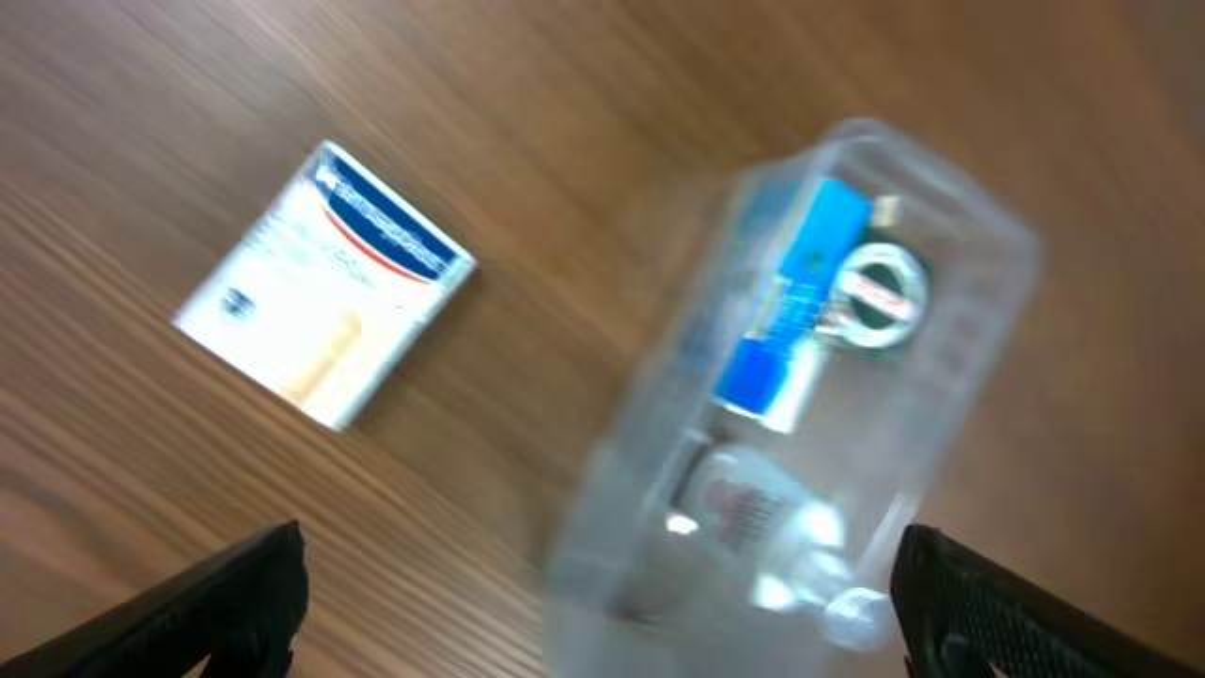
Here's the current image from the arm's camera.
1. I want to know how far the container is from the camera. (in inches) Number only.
15.6
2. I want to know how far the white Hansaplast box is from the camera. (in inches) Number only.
11.0
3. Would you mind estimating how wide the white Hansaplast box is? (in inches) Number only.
3.3
